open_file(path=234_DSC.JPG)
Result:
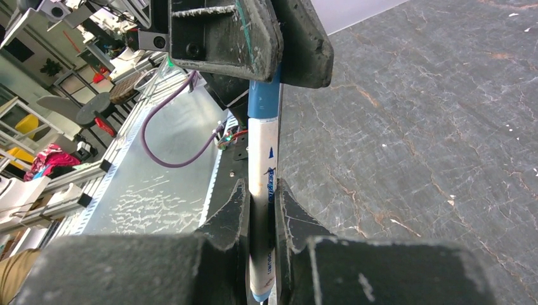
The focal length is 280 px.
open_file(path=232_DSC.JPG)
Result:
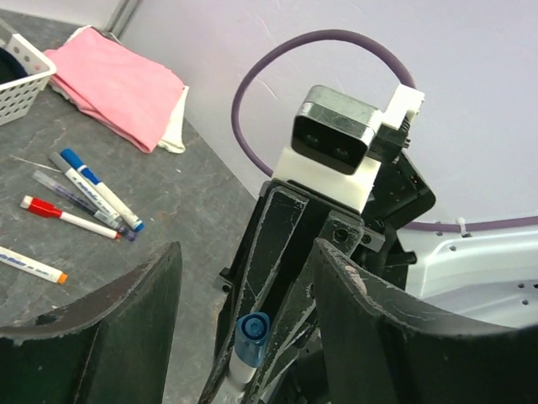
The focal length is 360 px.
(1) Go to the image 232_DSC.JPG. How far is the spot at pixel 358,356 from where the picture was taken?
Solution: around 87 millimeters
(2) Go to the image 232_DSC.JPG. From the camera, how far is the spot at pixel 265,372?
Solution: around 181 millimeters
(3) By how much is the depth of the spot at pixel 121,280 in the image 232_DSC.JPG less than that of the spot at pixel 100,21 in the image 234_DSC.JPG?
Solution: 1057 millimeters
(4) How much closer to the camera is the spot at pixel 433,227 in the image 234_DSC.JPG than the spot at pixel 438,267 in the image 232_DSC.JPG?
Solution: 50 millimeters
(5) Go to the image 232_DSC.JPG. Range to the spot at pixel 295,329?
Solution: around 193 millimeters
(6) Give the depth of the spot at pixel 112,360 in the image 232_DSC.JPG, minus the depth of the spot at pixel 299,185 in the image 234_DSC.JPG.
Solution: -321 millimeters
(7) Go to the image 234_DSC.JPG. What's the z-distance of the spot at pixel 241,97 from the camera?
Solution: around 475 millimeters
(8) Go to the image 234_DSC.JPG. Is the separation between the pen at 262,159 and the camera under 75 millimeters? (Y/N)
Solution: N
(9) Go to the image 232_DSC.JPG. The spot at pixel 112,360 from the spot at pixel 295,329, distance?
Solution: around 134 millimeters
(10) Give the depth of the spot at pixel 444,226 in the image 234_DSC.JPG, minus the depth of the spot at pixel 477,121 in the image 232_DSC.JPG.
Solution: -346 millimeters
